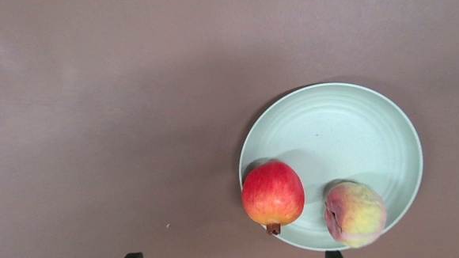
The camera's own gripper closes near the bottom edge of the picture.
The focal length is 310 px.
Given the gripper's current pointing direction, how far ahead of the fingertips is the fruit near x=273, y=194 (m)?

0.184 m

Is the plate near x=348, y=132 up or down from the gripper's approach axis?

Up

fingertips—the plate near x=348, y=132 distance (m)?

0.265 m

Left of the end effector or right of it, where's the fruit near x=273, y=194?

Right

